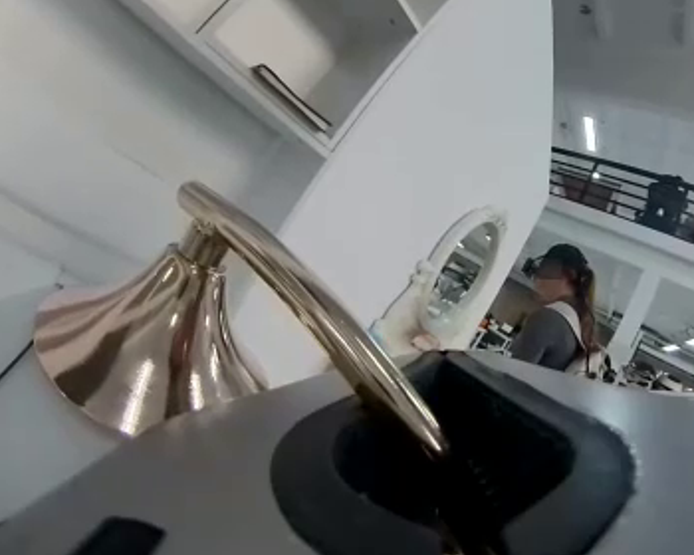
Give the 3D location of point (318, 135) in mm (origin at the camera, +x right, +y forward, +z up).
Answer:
(-60, 493, 241)

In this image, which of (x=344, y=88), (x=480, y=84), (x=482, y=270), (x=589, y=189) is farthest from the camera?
(x=589, y=189)

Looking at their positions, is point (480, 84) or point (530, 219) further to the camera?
point (530, 219)

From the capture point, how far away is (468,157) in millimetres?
1090

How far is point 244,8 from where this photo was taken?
1.612 ft

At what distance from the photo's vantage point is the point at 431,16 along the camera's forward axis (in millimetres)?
447

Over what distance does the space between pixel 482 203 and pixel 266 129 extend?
1068 mm

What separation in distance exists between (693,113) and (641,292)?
3.323 metres

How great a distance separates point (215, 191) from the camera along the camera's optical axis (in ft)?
2.252

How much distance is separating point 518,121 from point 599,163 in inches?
131.30

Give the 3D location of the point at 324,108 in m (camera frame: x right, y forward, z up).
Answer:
(-0.065, 0.580, 0.351)

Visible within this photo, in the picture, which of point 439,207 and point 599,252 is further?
point 599,252

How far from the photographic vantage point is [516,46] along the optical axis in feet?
2.979

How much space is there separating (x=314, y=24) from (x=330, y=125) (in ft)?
1.143

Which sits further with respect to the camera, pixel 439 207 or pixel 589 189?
pixel 589 189

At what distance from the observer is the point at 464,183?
1160 millimetres

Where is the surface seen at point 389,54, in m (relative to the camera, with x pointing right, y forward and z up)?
(0.061, 0.491, 0.441)

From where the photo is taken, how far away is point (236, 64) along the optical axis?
373mm

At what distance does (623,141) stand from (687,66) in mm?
1790

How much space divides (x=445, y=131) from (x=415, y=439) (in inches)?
42.65

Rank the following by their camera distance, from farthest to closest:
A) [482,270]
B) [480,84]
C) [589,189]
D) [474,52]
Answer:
[589,189] → [482,270] → [480,84] → [474,52]

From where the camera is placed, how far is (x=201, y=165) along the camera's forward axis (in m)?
0.642

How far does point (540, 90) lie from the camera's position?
115.0 centimetres
